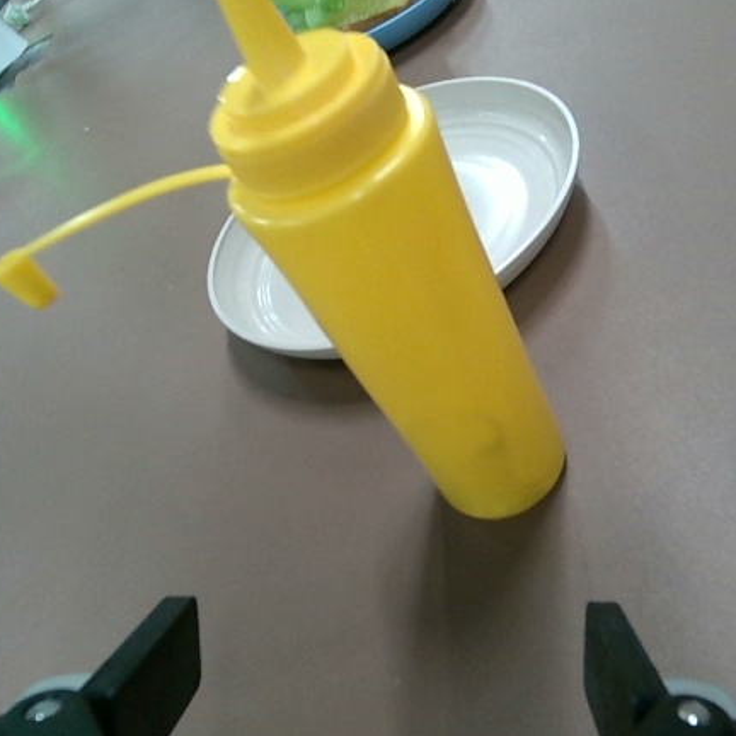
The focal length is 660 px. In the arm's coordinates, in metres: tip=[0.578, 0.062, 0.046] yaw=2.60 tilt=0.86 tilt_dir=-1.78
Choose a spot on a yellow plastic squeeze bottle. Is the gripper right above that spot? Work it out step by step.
Yellow plastic squeeze bottle: at (345, 189)
Spot straight below the gripper: (460, 664)
Offset right in the image ~ 0.027 m, after correcting for the viewing angle (in raw pixels, the point is left of the landing spot)
Offset up in the image ~ 0.049 m
Image right, in the arm's axes = (cos(yaw), sin(yaw)) = (cos(2.60), sin(2.60)) = (-0.857, 0.516)
Image up, in the arm's axes = (-sin(yaw), cos(yaw)) = (-0.516, -0.857)
Move = offset right * image right + offset up * image up = 0.027 * (-0.857, 0.516) + 0.049 * (-0.516, -0.857) = (-0.048, -0.028) m
Target = tip + move = (0.578, 0.062) + (-0.048, -0.028) = (0.530, 0.034) m
Length of the move = sqrt((-0.048)**2 + (-0.028)**2) = 0.056 m
Lined up (within 0.02 m)? 0.056 >= 0.02, so no
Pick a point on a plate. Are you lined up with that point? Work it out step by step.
Plate: at (508, 130)
Spot straight below the gripper: (460, 664)
Offset right in the image ~ 0.038 m
Offset up in the image ~ 0.267 m
Image right, in the arm's axes = (cos(yaw), sin(yaw)) = (cos(2.60), sin(2.60)) = (-0.857, 0.516)
Image up, in the arm's axes = (-sin(yaw), cos(yaw)) = (-0.516, -0.857)
Move = offset right * image right + offset up * image up = 0.038 * (-0.857, 0.516) + 0.267 * (-0.516, -0.857) = (-0.170, -0.209) m
Target = tip + move = (0.578, 0.062) + (-0.170, -0.209) = (0.408, -0.147) m
Length of the move = sqrt((-0.170)**2 + (-0.209)**2) = 0.269 m
Lined up (within 0.02 m)? 0.269 >= 0.02, so no
